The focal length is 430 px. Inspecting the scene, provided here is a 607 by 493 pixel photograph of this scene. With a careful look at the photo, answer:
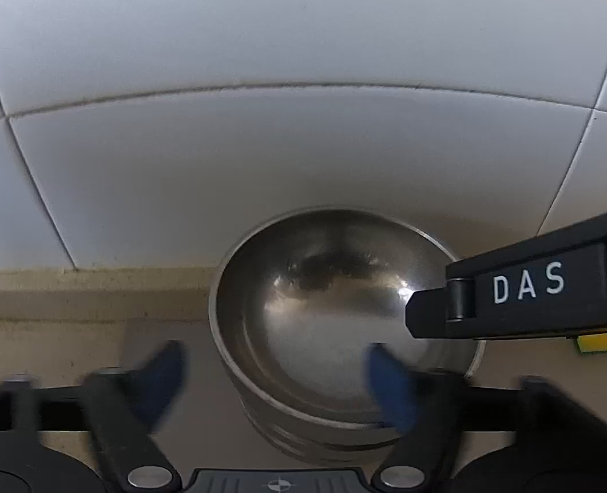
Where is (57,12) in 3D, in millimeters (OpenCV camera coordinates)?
(-107, -105, 146)

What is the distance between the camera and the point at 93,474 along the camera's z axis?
0.06 m

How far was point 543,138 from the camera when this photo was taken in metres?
0.22

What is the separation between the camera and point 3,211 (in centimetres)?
22.6

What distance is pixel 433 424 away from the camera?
0.257ft

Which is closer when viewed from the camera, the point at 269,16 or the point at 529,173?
the point at 269,16

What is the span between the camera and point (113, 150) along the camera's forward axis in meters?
0.21

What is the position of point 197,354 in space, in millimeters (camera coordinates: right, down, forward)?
(-71, 73, 275)

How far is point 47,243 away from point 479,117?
0.28 metres

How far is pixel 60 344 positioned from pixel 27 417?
0.778 feet

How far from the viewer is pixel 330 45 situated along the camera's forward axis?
0.577 ft

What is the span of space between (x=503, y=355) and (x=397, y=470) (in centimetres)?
25.3

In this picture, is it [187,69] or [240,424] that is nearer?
[187,69]

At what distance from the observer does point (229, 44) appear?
6.75 inches

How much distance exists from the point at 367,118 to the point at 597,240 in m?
0.16

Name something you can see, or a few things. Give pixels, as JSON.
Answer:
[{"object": "stacked bowls", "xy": [320, 437]}]

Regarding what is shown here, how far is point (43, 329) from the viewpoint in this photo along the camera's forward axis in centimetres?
28.0

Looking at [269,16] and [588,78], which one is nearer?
[269,16]
